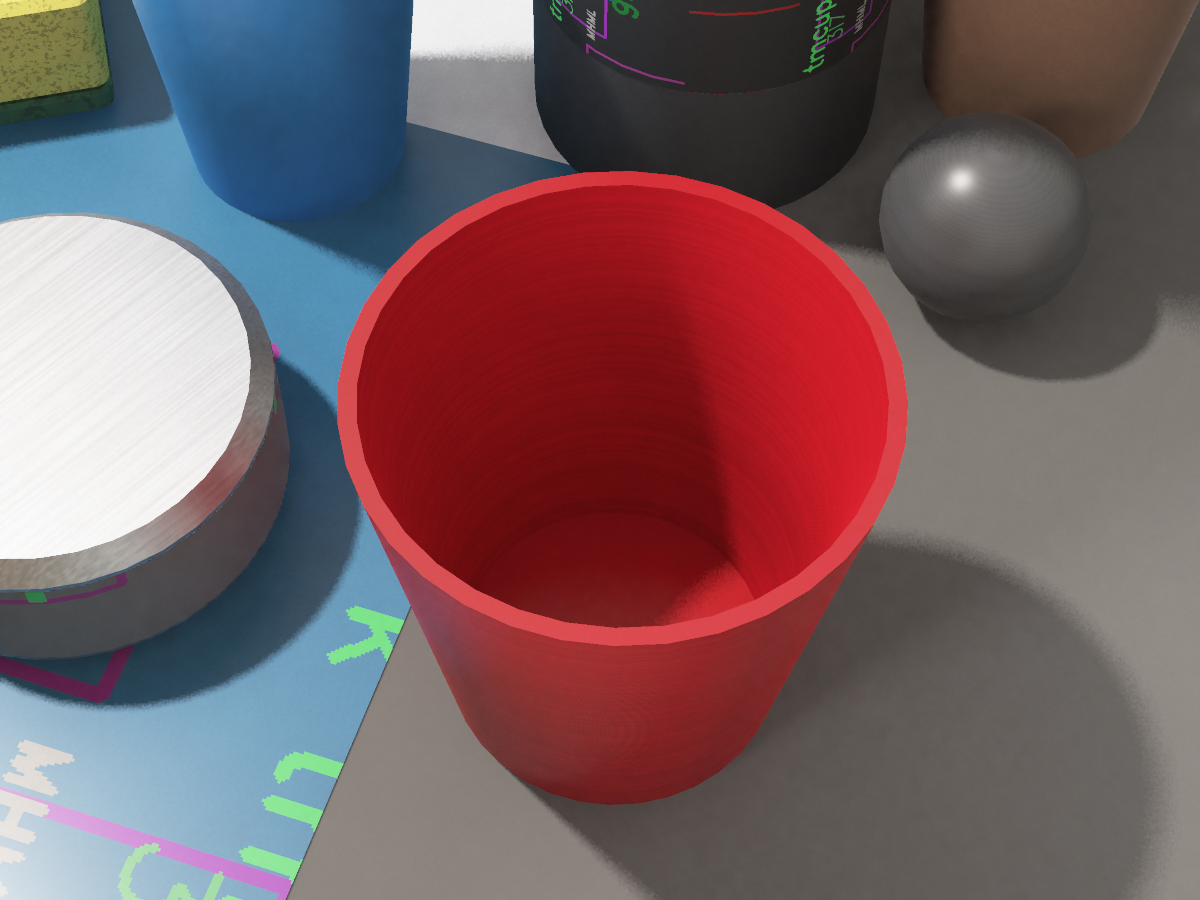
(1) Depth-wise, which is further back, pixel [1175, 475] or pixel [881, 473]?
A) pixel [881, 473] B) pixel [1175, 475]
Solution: B
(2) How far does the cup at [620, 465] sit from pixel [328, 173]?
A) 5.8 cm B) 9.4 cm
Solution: B
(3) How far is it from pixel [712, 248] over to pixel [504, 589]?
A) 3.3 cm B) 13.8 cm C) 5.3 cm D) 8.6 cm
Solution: D
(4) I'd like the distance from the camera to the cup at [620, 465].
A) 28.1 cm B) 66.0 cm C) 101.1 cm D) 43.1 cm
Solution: D
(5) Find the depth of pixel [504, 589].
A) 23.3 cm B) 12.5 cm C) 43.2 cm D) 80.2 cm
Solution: C
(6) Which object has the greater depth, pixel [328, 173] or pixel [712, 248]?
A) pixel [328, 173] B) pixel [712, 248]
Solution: A
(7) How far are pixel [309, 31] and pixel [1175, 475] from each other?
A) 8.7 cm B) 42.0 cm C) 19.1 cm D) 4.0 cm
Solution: C
